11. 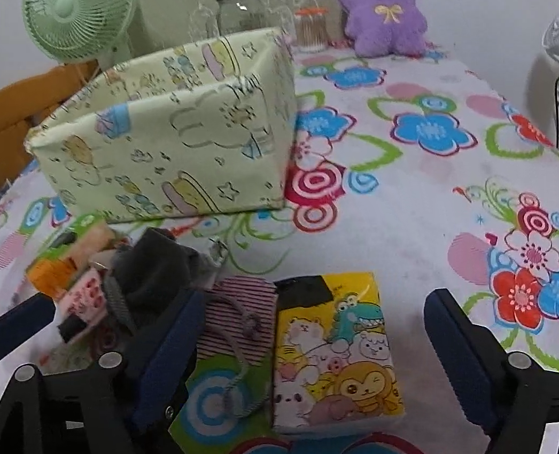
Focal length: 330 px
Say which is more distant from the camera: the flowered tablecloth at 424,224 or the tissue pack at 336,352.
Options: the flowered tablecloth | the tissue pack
the flowered tablecloth
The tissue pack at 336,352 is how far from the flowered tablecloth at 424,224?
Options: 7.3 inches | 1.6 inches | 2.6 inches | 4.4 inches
4.4 inches
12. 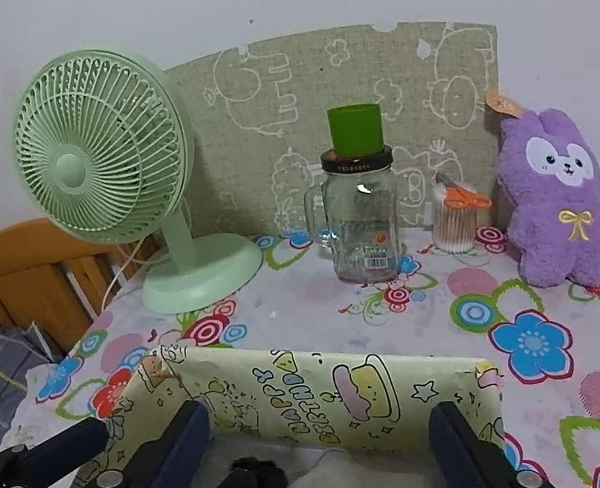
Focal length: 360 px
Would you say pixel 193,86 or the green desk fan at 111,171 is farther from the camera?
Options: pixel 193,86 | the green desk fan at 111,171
pixel 193,86
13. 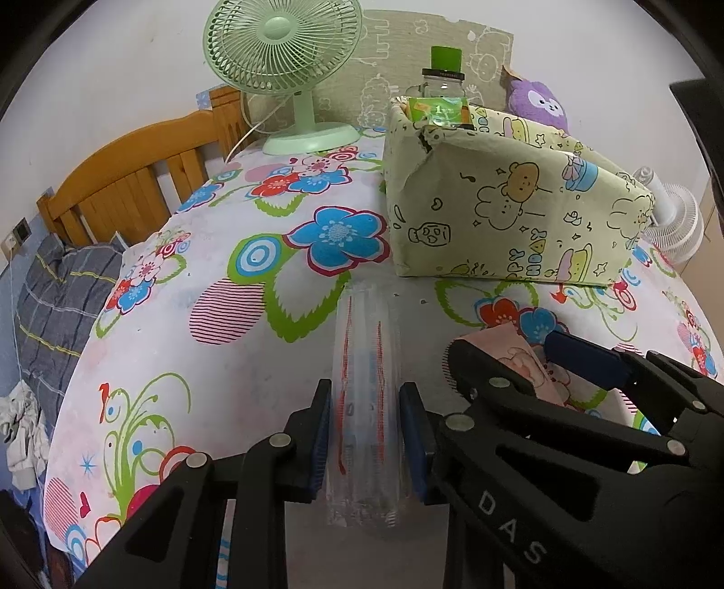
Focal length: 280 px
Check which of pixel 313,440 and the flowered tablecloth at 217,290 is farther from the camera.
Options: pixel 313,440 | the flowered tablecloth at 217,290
the flowered tablecloth at 217,290
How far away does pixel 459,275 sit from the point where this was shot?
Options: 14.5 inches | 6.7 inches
6.7 inches
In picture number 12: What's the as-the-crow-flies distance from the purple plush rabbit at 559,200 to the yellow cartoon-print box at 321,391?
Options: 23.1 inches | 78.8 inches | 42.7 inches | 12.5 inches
12.5 inches
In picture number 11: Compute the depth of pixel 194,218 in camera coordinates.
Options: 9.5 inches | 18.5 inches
9.5 inches
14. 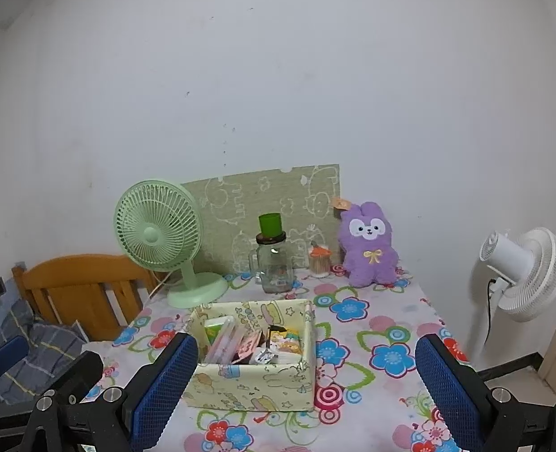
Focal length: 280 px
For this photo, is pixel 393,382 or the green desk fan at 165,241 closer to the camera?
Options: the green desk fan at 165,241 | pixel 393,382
pixel 393,382
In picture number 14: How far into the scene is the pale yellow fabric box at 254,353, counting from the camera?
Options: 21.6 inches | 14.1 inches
14.1 inches
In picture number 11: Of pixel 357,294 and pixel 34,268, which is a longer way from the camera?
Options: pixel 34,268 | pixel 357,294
pixel 34,268
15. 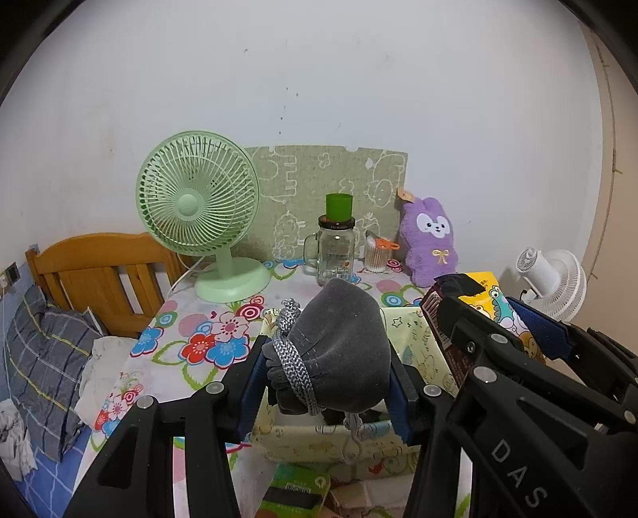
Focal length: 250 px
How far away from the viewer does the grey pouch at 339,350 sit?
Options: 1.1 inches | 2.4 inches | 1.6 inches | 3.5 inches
3.5 inches
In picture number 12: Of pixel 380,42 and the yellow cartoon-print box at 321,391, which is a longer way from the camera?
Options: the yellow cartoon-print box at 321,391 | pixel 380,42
pixel 380,42
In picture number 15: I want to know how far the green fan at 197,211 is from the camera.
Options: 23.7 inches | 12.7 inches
12.7 inches
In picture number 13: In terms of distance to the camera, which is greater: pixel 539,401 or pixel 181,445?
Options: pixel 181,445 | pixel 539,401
pixel 181,445
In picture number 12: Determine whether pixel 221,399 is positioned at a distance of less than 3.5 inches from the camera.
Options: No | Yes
No
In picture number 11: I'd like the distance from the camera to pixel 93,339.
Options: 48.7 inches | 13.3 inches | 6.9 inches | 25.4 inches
6.9 inches
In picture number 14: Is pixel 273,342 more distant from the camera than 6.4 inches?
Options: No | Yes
Yes
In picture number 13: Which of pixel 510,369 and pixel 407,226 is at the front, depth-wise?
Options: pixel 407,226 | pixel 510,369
pixel 510,369
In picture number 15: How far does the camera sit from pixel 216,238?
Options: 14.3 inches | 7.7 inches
14.3 inches
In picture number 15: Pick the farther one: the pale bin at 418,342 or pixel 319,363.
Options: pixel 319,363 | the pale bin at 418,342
the pale bin at 418,342
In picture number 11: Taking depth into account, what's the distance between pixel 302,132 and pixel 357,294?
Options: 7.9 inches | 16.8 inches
7.9 inches
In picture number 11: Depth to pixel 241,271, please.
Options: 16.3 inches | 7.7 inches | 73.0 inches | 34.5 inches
7.7 inches
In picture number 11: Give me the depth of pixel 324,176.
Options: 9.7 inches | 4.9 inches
9.7 inches
